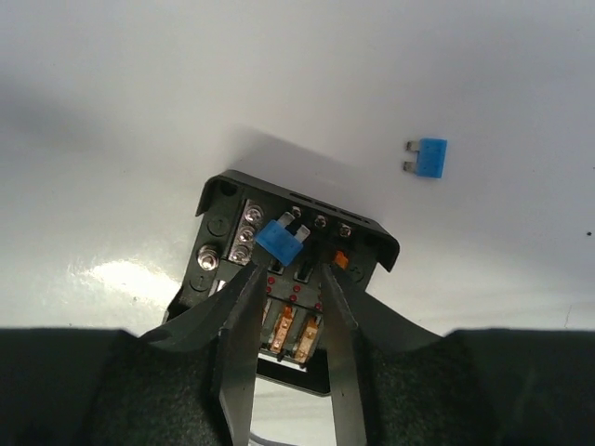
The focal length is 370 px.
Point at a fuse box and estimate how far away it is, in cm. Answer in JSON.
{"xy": [311, 231], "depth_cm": 16.4}
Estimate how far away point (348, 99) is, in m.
0.174
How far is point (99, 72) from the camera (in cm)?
16.9
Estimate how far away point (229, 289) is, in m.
0.107
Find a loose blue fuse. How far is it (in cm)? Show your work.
Location: (428, 156)
Opposite edges: (421, 177), (427, 137)
Span in the image = sqrt((427 - 421)**2 + (177 - 137)**2) = 40 px
Actual span ~ 1.9 cm
Depth = focal length * actual span / span in the image = 370 * 1.9 / 40 = 17.6 cm
